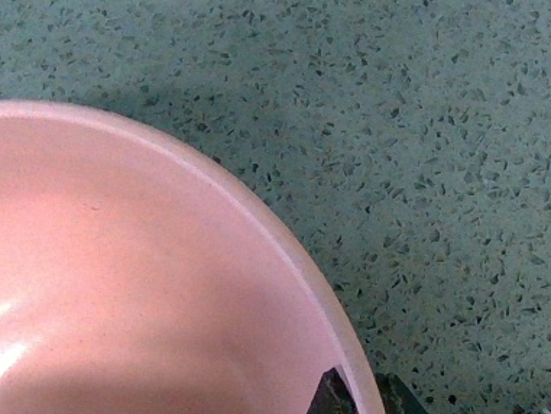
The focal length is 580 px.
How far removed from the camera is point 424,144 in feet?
0.505

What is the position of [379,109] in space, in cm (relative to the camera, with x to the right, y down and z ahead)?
(2.9, -2.6, 15.9)

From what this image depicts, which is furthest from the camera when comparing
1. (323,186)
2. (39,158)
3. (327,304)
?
(323,186)

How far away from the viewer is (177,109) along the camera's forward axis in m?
0.169

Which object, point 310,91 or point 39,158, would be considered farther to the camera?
point 310,91

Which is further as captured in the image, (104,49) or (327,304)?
(104,49)

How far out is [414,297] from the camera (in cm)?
14.1

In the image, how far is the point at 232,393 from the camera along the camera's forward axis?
0.128m

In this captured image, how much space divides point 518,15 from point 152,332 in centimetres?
13.0

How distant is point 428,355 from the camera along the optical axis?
13.6cm

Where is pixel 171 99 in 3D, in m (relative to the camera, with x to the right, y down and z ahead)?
(-0.030, -0.031, 0.171)

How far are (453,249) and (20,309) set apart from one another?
0.106 m

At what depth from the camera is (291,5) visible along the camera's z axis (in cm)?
17.5

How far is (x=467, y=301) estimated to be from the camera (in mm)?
138

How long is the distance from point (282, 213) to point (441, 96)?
54mm

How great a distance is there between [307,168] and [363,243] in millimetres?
26

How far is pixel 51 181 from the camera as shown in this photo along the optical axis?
0.116 m

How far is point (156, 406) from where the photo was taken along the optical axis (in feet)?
0.427

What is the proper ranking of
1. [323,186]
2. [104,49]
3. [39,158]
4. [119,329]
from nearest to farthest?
[39,158]
[119,329]
[323,186]
[104,49]

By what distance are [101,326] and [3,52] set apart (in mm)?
101

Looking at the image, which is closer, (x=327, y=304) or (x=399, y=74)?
(x=327, y=304)

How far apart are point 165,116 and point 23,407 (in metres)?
0.086

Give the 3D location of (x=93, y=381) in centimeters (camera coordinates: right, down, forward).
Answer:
(-4.3, 4.1, 13.4)
